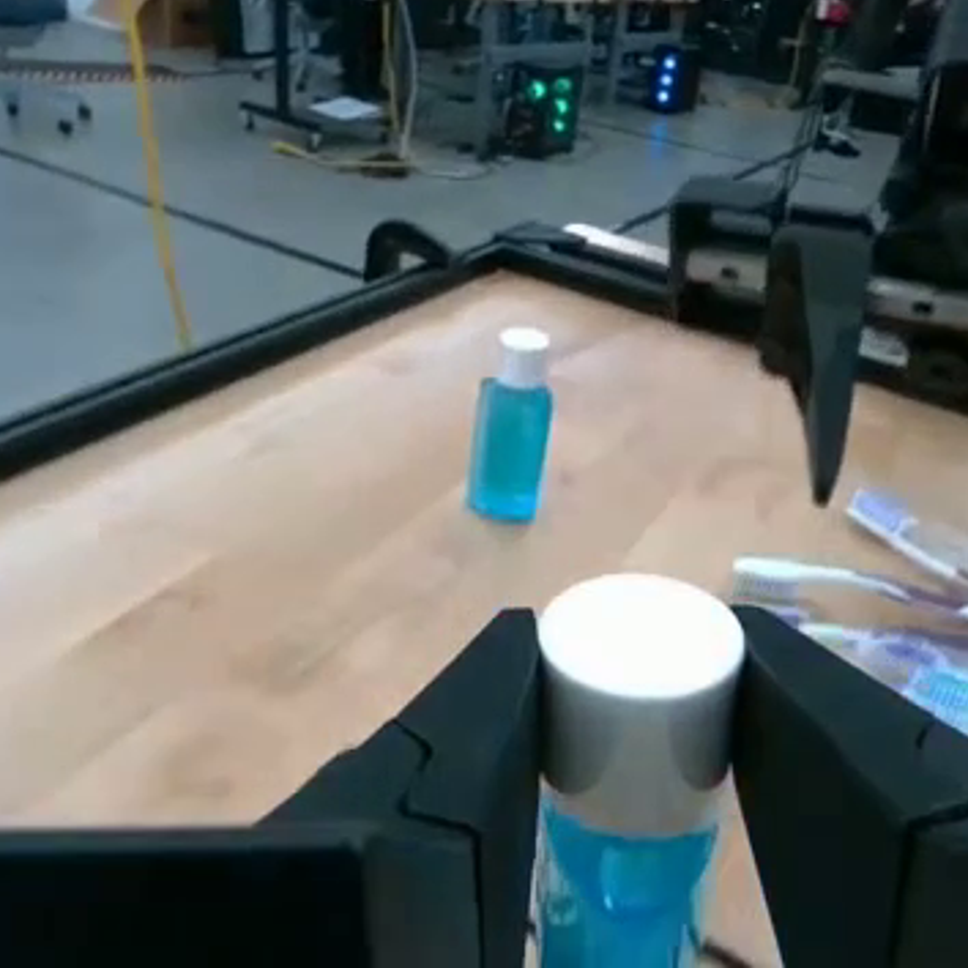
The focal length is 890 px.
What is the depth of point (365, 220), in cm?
371.1
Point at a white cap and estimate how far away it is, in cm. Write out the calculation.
Location: (635, 630)
Edge pixels: (641, 575), (641, 835)
Size in pixels = 835 - 575 = 260 px
Real size ~ 2.8 cm
Depth = focal length * real size / size in pixels = 890 * 2.8 / 260 = 9.6 cm
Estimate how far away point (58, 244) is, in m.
3.032
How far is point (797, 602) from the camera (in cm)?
40.2
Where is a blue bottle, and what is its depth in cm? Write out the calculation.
Location: (515, 406)
Edge pixels: (500, 517), (525, 328)
Size in pixels = sqrt((525 - 500)**2 + (517 - 328)**2) = 191 px
Real size ~ 9.1 cm
Depth = focal length * real size / size in pixels = 890 * 9.1 / 191 = 42.4 cm
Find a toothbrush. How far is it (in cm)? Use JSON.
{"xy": [879, 515], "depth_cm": 46.8}
